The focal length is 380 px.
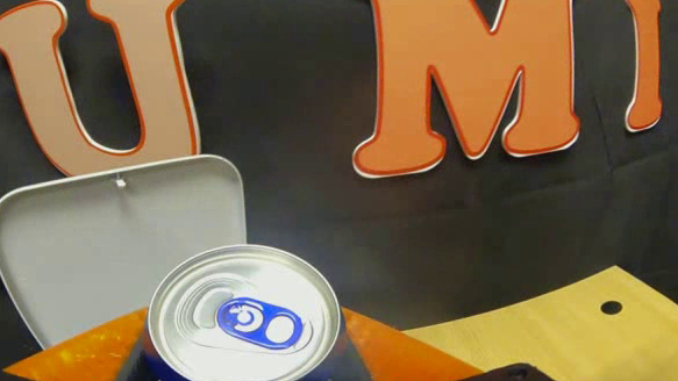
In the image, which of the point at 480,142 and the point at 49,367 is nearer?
the point at 49,367

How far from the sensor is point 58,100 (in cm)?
35.3

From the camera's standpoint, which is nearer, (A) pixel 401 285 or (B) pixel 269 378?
(B) pixel 269 378

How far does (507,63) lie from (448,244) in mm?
298

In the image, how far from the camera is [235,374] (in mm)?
98

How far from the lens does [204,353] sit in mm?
101

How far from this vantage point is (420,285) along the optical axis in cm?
58.1

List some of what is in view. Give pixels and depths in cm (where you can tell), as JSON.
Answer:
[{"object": "blue pop can", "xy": [243, 323], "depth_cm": 10.9}, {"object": "raised lid", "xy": [101, 242], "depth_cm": 22.1}, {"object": "wooden tabletop", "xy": [543, 346]}]

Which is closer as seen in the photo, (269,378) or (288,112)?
(269,378)

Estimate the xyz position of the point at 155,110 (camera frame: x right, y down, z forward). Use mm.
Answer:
(-202, -98, 367)

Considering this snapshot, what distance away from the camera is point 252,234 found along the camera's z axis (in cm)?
47.5

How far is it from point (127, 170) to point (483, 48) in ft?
1.377

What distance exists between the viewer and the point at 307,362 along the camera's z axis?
0.107m

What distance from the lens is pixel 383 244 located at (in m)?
0.523

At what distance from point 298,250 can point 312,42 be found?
0.302m

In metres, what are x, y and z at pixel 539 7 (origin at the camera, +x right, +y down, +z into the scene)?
(0.295, -0.256, 0.402)

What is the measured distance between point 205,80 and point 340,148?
18.0cm

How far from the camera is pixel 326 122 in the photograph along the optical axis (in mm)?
424
